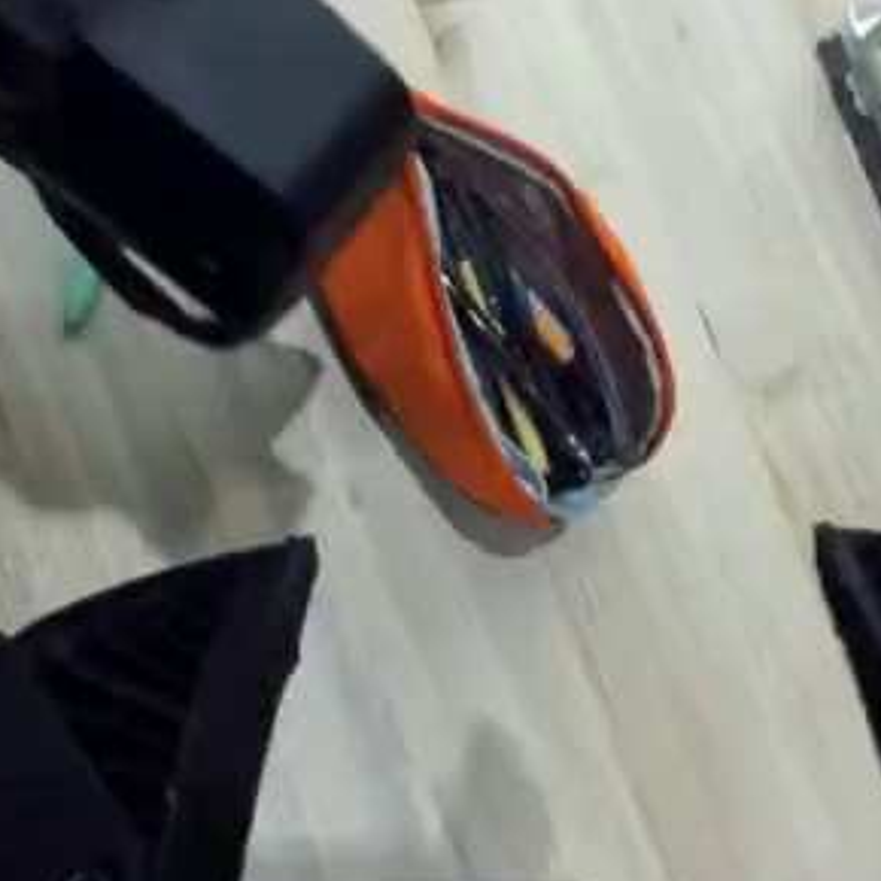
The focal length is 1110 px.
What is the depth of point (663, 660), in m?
0.554
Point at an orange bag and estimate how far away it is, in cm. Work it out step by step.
Location: (484, 308)
Edge pixels: (380, 414), (599, 216)
Span in pixels = √((599 − 380)² + (414 − 216)²) = 295 px
Actual span ≈ 13.6 cm
Depth = focal length × actual span ÷ span in pixels = 1110 × 13.6 ÷ 295 = 51.2 cm
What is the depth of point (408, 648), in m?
0.513
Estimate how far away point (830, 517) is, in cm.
60.3
